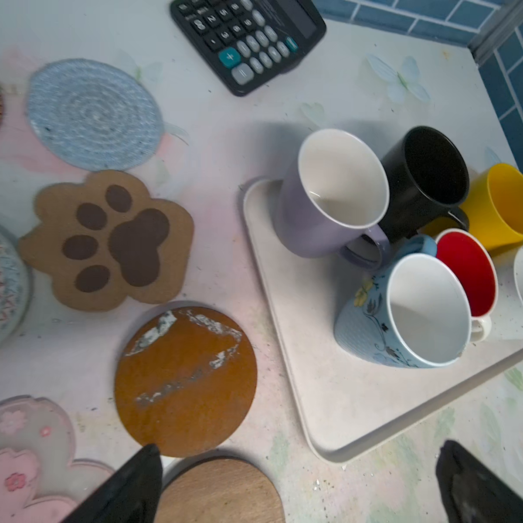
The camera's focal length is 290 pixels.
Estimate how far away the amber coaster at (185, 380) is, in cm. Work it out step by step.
Physical size ≈ 11.0 cm
Edges: (121, 351), (249, 409)
Size in the image = sqrt((249 - 121)^2 + (409 - 351)^2) = 141 px
Depth = focal length * physical size / size in the image = 290 * 11.0 / 141 = 22.6 cm
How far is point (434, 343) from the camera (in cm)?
23.7
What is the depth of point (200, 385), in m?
0.240
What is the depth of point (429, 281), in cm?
24.5
